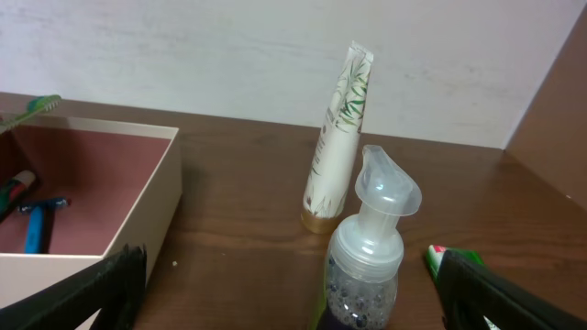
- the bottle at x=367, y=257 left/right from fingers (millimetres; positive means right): 42
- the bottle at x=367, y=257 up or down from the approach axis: down
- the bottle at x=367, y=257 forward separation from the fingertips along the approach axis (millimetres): 57
